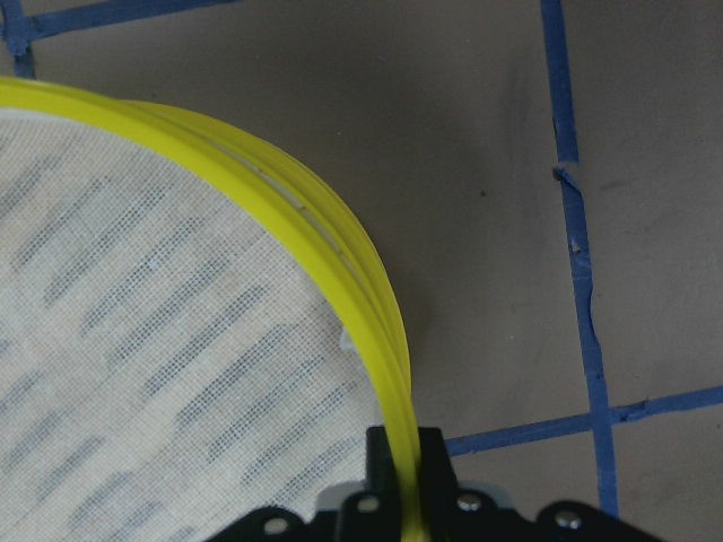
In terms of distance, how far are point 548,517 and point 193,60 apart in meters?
0.228

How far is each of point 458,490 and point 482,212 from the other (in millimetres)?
159

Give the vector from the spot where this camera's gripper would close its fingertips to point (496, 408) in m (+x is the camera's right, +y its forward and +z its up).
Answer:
(0.055, 0.109, -0.013)

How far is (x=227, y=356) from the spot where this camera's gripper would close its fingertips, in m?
0.064

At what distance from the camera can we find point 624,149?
25.0 centimetres

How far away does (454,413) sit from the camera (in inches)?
10.58

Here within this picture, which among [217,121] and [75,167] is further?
[217,121]

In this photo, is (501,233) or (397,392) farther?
(501,233)

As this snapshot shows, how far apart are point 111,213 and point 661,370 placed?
264mm

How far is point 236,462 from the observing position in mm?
171

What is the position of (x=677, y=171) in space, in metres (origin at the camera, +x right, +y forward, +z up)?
(0.150, 0.253, 0.047)

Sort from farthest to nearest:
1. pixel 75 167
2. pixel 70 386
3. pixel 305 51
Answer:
pixel 305 51, pixel 70 386, pixel 75 167

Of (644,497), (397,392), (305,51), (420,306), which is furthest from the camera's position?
(644,497)

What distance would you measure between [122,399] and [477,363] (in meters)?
0.165

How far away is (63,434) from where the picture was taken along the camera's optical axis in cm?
17.5

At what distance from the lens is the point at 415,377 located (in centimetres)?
26.5

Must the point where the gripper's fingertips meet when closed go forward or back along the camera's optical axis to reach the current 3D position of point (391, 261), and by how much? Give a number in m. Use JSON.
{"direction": "forward", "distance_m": 0.096}

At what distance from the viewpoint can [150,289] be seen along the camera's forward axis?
16.1cm

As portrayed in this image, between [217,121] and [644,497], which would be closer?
[217,121]

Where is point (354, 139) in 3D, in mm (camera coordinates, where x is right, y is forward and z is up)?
(-7, 245, 60)

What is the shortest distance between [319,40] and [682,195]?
0.190m

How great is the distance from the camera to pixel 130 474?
0.579ft

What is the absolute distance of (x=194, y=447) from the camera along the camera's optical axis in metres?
0.172

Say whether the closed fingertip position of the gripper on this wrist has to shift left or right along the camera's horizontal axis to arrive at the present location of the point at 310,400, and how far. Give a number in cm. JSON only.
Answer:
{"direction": "left", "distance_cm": 2.9}

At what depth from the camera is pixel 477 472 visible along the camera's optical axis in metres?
0.274

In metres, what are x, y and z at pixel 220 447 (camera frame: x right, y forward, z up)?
(-0.048, 0.171, -0.059)

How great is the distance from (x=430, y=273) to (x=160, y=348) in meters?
0.135
